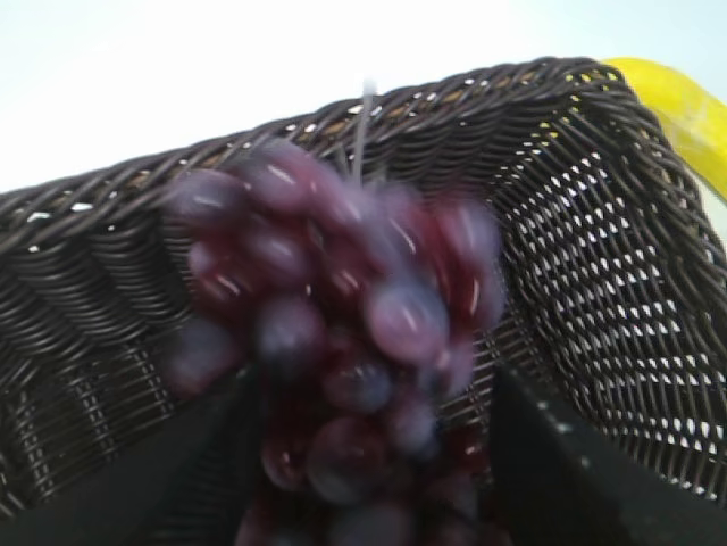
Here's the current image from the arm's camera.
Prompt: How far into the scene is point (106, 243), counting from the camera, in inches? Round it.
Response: Roughly 7 in.

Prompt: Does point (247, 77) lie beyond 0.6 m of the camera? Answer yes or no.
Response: No.

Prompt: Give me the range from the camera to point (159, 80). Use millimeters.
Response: Roughly 266 mm.

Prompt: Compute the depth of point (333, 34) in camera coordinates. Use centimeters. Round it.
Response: Roughly 30 cm.

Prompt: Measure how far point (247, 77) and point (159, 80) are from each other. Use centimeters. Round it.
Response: Roughly 4 cm.

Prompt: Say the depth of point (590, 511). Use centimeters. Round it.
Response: Roughly 7 cm.

